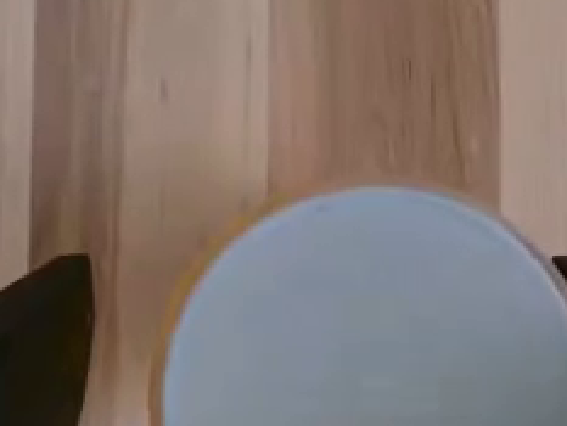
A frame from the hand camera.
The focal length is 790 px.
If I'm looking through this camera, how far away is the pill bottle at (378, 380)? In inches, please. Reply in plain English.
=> In this image, the depth of the pill bottle at (378, 380) is roughly 3.2 inches.
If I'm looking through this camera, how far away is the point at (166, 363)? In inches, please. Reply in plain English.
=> In this image, the depth of the point at (166, 363) is roughly 3.2 inches.
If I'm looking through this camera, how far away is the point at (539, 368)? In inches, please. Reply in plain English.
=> In this image, the depth of the point at (539, 368) is roughly 3.3 inches.
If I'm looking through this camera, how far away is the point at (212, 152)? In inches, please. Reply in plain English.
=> In this image, the depth of the point at (212, 152) is roughly 5.8 inches.
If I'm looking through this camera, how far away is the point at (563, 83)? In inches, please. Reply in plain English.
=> In this image, the depth of the point at (563, 83) is roughly 5.9 inches.
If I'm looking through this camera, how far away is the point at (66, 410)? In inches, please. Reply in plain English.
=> In this image, the depth of the point at (66, 410) is roughly 3.8 inches.
